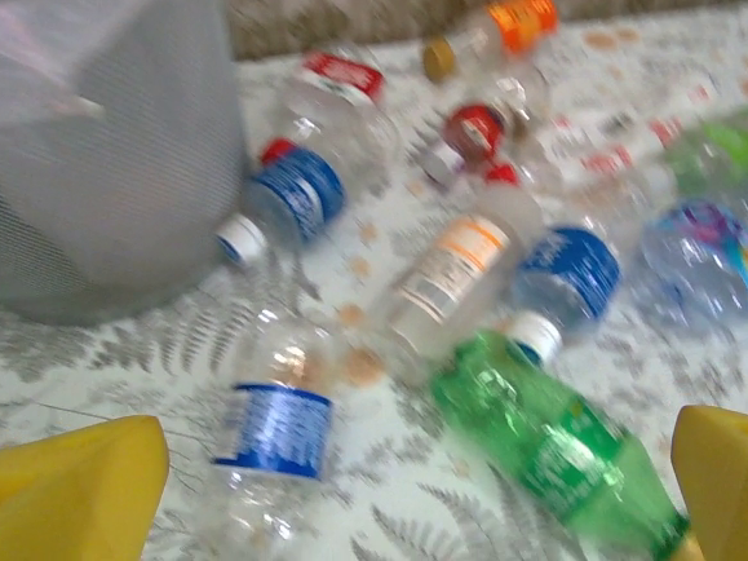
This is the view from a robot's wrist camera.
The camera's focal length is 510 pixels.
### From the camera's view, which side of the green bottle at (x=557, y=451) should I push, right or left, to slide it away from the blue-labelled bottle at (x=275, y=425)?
left

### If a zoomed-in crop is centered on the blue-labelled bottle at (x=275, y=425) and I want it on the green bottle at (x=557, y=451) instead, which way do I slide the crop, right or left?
right

